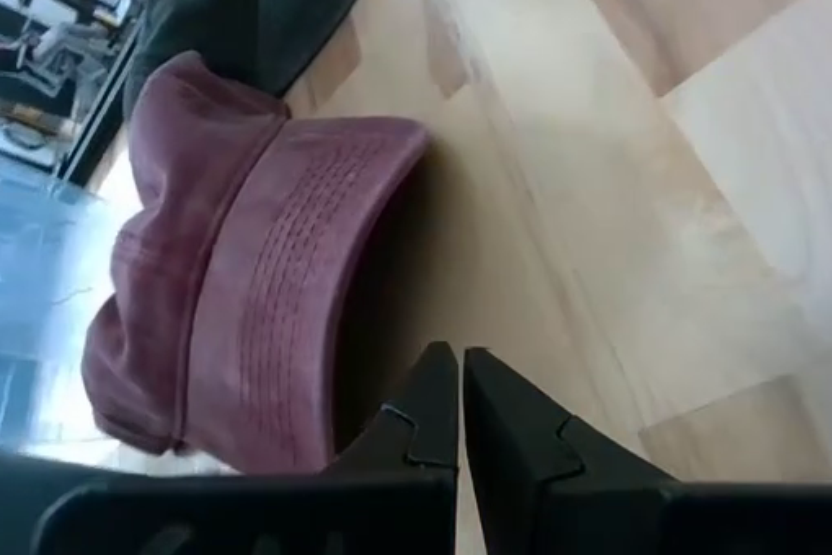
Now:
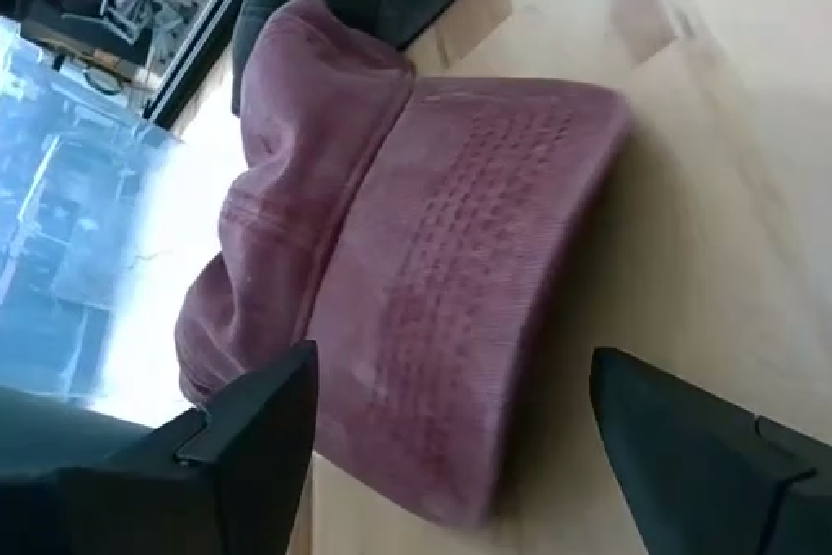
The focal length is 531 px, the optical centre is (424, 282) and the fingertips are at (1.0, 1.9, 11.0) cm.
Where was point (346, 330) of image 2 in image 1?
[216, 342]
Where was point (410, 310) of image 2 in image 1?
[257, 317]
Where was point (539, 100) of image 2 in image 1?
[363, 136]
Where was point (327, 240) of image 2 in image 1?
[198, 268]
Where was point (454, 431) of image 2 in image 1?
[295, 410]
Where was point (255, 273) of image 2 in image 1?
[139, 303]
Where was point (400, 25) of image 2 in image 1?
[274, 75]
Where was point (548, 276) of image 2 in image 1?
[347, 276]
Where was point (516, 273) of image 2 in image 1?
[323, 275]
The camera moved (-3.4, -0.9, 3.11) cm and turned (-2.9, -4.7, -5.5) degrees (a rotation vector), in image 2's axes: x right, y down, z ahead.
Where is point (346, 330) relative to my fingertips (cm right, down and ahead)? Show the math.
Match in image 1: (216, 342)
Lens distortion: small
With the camera's turn undone = (216, 342) rotated by (2.9, 4.7, 5.5) degrees = (262, 296)
Shift in x = 262 - 346 = -84 px
Pixels from centre = 262 - 424 = -162 px
Depth = (focal length · move right - pixels from centre · move ahead) / shift = (531 · (-3.4) - (-162) · 3.11) / (-84) = (-1805.4 - (-503.82)) / (-84) = -1301.58 / (-84) = 15.5 cm
Right of the camera = (x - centre x) · depth / focal length = (346 - 424) · 15.5 / 531 = -2.3 cm
Down from the camera = (y - centre y) · depth / focal length = (330 - 282) · 15.5 / 531 = 1.4 cm
From the fingertips = (right, down, depth) - fingertips = (-2.3, 1.4, 15.5) - (1.0, 1.9, 11.0) = (-3.3, -0.5, 4.5) cm
Would closing now pinch that exact spot? no
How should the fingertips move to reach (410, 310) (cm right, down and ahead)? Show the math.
Match in image 1: (257, 317)
Lens distortion: small
With the camera's turn undone = (257, 317) rotated by (2.9, 4.7, 5.5) degrees = (303, 276)
Shift in x = 303 - 410 = -107 px
Pixels from centre = 303 - 424 = -121 px
Depth = (focal length · move right - pixels from centre · move ahead) / shift = (531 · (-3.4) - (-121) · 3.11) / (-107) = (-1805.4 - (-376.31)) / (-107) = -1429.09 / (-107) = 13.4 cm
Right of the camera = (x - centre x) · depth / focal length = (410 - 424) · 13.4 / 531 = -0.4 cm
Down from the camera = (y - centre y) · depth / focal length = (310 - 282) · 13.4 / 531 = 0.7 cm
From the fingertips = (right, down, depth) - fingertips = (-0.4, 0.7, 13.4) - (1.0, 1.9, 11.0) = (-1.4, -1.2, 2.4) cm
Would closing now pinch that exact spot? no
